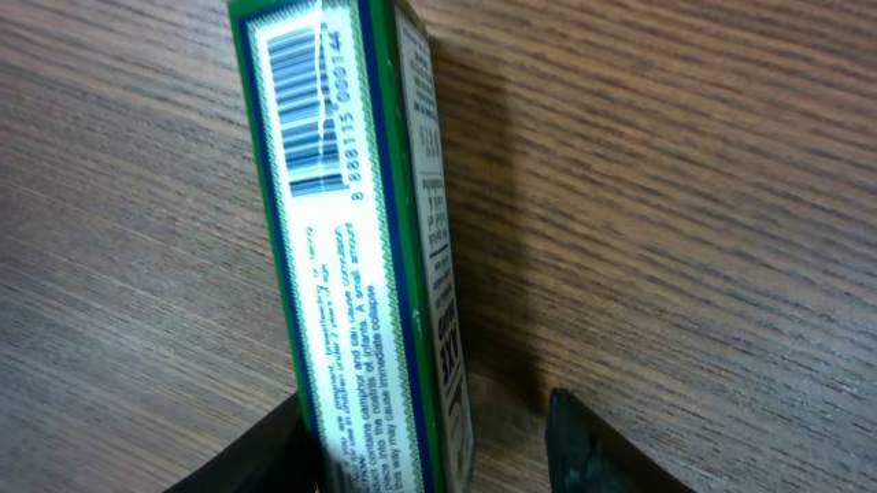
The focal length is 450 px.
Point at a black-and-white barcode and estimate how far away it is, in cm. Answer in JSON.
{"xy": [296, 54], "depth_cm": 6.2}
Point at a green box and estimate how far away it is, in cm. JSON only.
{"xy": [333, 54], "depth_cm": 6.1}
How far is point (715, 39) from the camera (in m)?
0.08
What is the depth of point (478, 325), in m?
0.10
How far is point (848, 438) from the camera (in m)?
0.09
